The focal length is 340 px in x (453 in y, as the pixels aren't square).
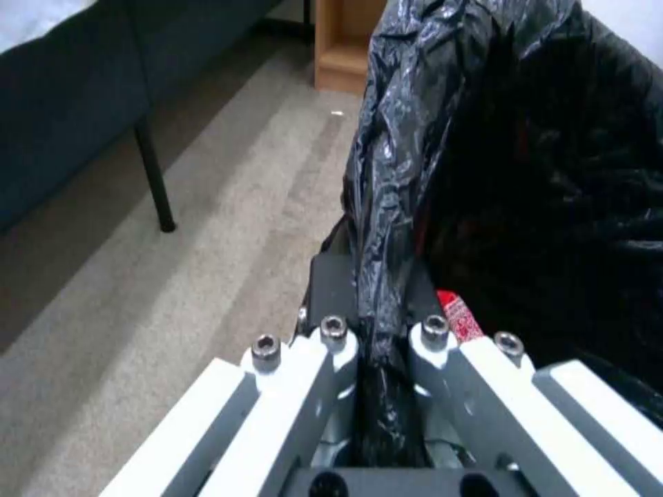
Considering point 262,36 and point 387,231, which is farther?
point 262,36

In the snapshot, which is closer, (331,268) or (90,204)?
(331,268)

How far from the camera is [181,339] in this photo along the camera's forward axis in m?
0.526

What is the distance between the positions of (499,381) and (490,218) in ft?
0.488

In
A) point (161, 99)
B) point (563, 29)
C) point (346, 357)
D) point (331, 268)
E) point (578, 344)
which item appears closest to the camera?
point (346, 357)

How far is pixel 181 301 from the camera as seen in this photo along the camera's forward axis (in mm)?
571

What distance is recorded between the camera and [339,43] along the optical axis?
1182 millimetres

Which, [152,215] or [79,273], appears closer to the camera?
[79,273]

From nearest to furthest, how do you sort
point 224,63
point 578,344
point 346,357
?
point 346,357 < point 578,344 < point 224,63

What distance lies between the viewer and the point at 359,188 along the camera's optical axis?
0.404ft

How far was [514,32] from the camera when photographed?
0.144m

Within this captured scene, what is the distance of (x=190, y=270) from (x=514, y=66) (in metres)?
0.579

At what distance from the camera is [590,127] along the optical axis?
0.547 feet

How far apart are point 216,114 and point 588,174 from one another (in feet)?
3.143

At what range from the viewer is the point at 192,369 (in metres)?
0.495

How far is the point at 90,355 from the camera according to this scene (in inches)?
19.76

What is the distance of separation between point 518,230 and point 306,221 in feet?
1.717

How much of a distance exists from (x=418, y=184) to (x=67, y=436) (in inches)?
20.65

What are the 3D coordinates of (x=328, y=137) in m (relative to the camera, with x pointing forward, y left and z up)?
(0.909, 0.006, 0.223)

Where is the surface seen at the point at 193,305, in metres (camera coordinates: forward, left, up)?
(0.566, 0.230, -0.071)

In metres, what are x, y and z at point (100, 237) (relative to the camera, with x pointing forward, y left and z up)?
(0.657, 0.449, 0.017)

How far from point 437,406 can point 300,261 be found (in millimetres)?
547

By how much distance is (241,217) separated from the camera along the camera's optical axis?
70.4 centimetres
